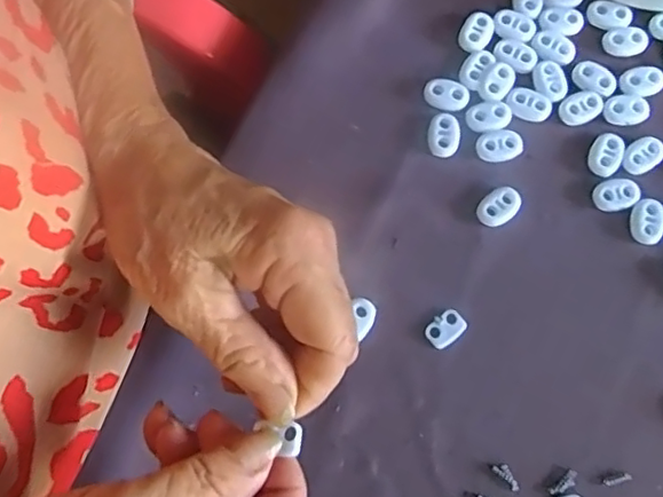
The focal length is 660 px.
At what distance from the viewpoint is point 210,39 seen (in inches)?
14.47

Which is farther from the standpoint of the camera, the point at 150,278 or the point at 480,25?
the point at 480,25

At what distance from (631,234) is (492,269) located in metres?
0.070

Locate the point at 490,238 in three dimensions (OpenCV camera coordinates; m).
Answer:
(0.077, -0.005, 0.320)

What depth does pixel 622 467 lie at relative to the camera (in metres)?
0.293

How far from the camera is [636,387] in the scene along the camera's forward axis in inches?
12.01

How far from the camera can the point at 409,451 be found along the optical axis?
29.5 cm

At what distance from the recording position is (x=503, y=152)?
1.073 feet

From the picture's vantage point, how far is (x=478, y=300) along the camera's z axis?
1.030ft

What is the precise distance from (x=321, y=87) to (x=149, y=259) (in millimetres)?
155

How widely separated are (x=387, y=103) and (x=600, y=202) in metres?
0.115

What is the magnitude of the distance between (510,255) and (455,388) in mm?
69

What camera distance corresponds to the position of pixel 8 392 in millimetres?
242

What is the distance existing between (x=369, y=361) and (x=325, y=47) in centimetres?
16.3

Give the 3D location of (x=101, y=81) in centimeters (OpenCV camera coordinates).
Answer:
(-8.4, -6.1, 24.3)

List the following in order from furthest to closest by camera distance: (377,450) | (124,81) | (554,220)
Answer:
(554,220) > (377,450) > (124,81)

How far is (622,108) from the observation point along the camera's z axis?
331mm

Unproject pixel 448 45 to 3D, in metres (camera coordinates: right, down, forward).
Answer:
(0.062, -0.107, 0.351)

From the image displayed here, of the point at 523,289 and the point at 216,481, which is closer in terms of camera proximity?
the point at 216,481

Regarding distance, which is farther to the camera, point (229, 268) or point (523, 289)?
point (523, 289)

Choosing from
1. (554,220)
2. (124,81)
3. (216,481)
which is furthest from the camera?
(554,220)

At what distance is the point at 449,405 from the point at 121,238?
163 mm

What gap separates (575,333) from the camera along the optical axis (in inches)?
12.32
